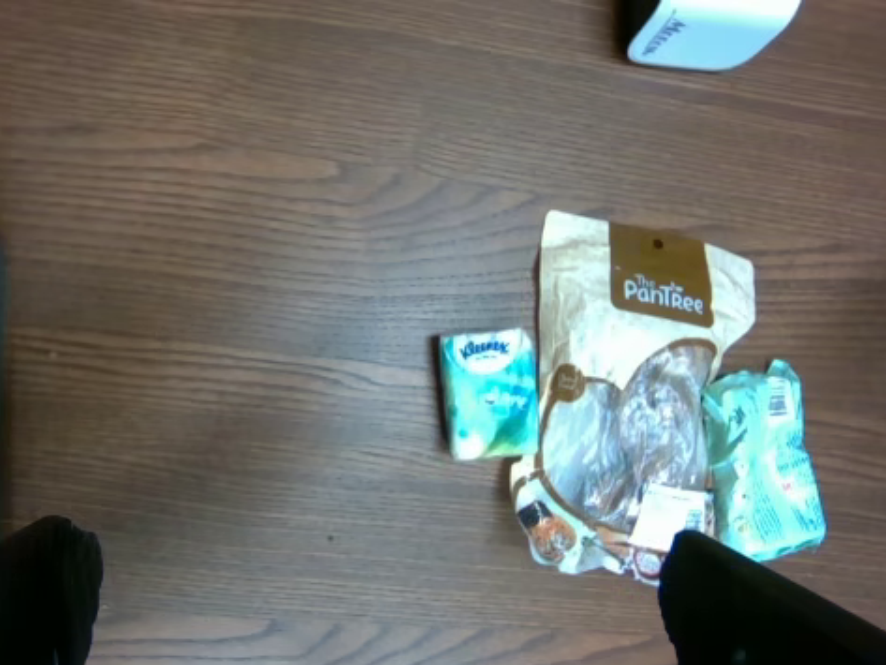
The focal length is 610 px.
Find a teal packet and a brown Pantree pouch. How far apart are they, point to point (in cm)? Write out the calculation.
Teal packet: at (765, 478), depth ≈ 39.2 cm
Brown Pantree pouch: at (647, 293), depth ≈ 38.2 cm
Offset in the image plane ≈ 14.5 cm
Depth offset = 39.2 - 38.2 = 1.0 cm
Straight-line distance = sqrt(offset in the image plane^2 + depth offset^2) = sqrt(14.5^2 + 1.0^2) = 14.5 cm
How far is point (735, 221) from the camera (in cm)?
42.2
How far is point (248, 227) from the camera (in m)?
0.37
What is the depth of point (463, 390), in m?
0.36
